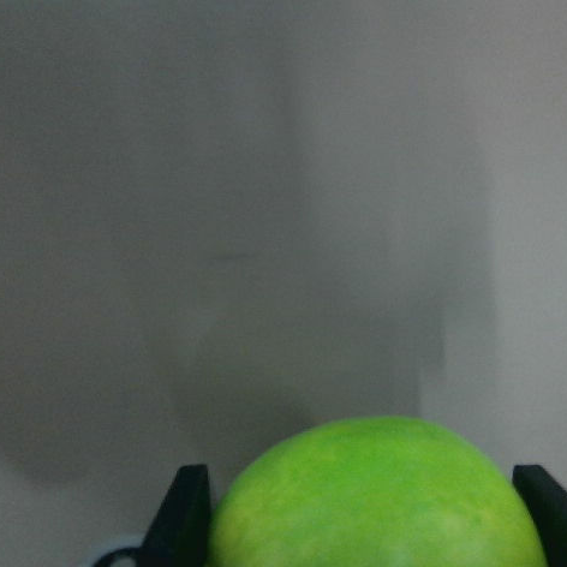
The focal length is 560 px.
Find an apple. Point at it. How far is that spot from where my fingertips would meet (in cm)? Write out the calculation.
Where the fingertips would meet: at (358, 480), depth ~ 16.0 cm
Apple: at (364, 491), depth ~ 12.4 cm
Ahead = object depth - fingertip depth = 12.4 - 16.0 = -3.6 cm
Right of the fingertips ~ -0.2 cm
Down from the fingertips ~ -1.0 cm
Total distance = sqrt(ahead**2 + right**2 + down**2) = sqrt((-3.6)**2 + (-0.2)**2 + (-1.0)**2) = 3.7 cm
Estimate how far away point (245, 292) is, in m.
0.160
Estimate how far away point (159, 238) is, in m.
0.150
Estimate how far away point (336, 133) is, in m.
0.162
